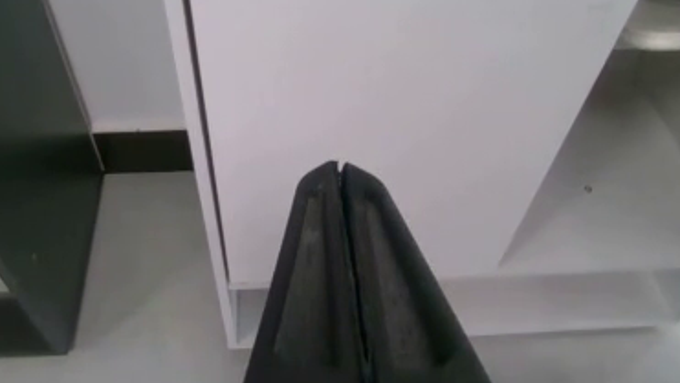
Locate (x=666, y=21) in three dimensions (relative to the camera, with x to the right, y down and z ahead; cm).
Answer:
(20.9, -10.9, 40.3)

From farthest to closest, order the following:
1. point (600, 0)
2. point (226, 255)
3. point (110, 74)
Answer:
point (110, 74) > point (226, 255) > point (600, 0)

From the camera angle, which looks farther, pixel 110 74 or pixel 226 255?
pixel 110 74

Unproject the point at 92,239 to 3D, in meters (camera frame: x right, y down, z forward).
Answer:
(-0.278, 0.054, 0.648)

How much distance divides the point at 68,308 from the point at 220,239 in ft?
0.78

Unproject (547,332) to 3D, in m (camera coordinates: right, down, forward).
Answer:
(0.214, 0.148, 0.635)

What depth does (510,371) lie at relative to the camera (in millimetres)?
608

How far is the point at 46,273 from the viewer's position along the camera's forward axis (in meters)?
0.52

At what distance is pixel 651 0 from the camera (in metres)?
0.41

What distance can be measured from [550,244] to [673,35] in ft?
0.68

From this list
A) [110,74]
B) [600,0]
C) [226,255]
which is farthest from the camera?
[110,74]

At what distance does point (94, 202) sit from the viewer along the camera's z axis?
0.66 meters

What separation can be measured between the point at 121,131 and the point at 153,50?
0.398 feet

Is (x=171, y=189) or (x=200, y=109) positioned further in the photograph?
(x=171, y=189)

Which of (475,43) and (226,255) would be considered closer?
(475,43)

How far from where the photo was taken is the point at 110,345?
1.905 feet

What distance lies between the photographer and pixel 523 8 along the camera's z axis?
1.047ft

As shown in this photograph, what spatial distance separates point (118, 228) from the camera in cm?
66.3

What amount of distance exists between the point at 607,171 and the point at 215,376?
1.409 ft

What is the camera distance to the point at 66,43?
0.57 m

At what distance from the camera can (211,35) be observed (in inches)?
11.87

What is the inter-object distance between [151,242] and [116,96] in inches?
6.53

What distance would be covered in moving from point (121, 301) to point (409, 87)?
0.41m
